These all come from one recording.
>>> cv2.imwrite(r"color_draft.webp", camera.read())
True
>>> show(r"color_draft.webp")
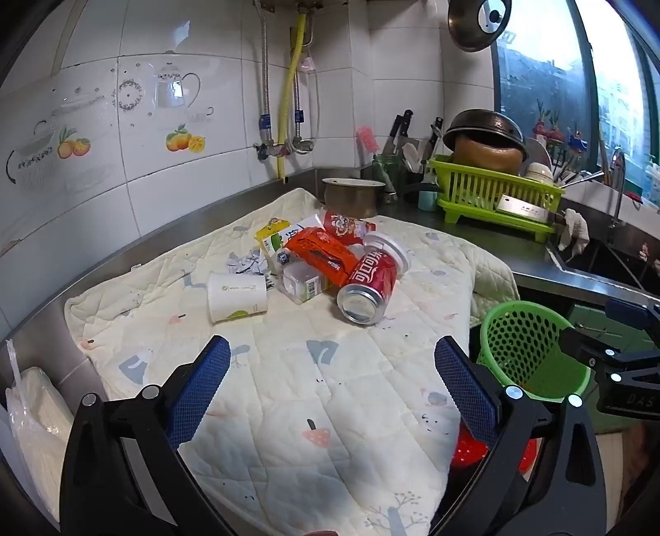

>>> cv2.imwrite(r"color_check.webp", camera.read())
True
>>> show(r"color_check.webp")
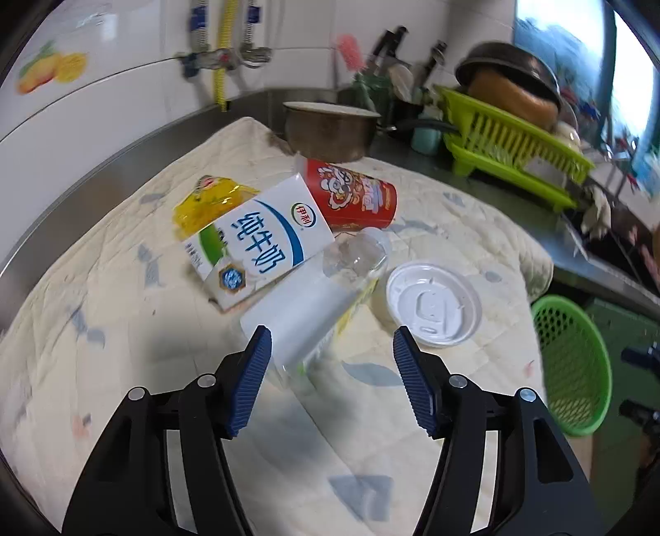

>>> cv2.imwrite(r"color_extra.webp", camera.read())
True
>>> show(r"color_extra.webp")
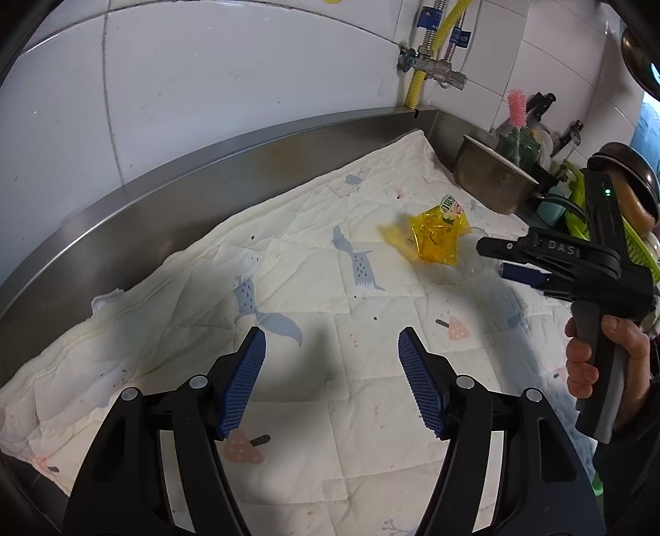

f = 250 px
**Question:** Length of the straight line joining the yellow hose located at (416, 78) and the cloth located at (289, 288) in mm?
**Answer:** Roughly 411 mm.

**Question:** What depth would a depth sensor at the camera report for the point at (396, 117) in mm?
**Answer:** The depth is 327 mm.

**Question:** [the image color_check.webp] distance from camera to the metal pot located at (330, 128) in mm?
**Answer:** About 382 mm from the camera.

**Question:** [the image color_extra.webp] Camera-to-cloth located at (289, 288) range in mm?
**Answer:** About 212 mm from the camera.

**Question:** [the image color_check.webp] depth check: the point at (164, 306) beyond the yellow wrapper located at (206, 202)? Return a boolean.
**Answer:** False

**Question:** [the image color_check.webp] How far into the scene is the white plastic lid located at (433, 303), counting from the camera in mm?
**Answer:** Depth: 230 mm.

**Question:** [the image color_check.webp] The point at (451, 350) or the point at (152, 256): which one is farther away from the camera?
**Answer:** That would be the point at (152, 256).

